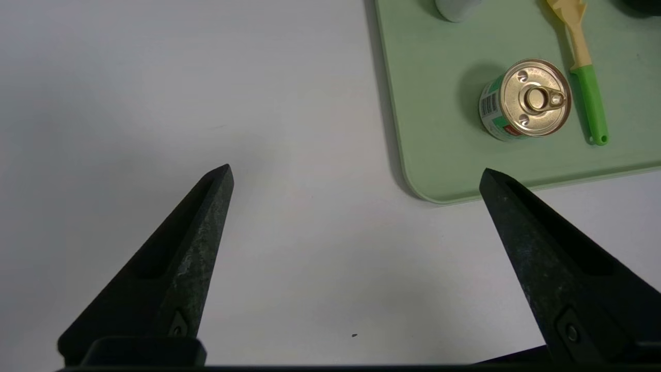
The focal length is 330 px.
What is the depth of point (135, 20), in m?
0.266
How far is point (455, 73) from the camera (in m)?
0.303
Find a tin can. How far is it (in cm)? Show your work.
Position in the image: (526, 96)
Edge pixels: (520, 61), (529, 136)
Span in pixels = sqrt((529 - 520)^2 + (136 - 61)^2) = 76 px
Physical span ≈ 6.3 cm
Depth = focal length * physical span / span in pixels = 330 * 6.3 / 76 = 27.4 cm
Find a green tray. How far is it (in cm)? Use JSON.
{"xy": [446, 56], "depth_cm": 30.3}
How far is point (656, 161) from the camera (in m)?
0.329
